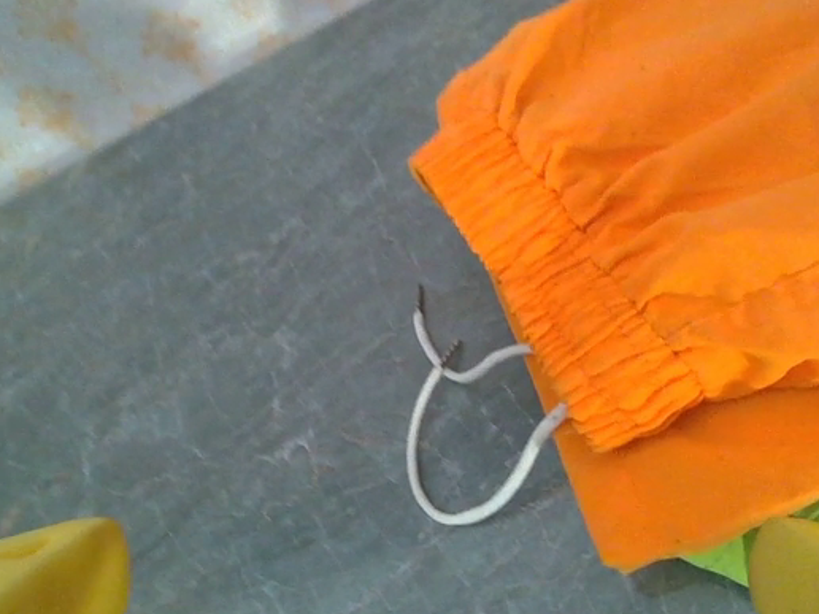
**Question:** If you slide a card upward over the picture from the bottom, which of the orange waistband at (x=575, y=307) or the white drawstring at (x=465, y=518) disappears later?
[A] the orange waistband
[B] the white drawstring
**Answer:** A

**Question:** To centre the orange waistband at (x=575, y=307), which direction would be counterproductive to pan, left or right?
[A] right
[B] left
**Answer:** B

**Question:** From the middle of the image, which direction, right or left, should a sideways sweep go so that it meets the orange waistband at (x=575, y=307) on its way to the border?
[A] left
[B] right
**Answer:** B

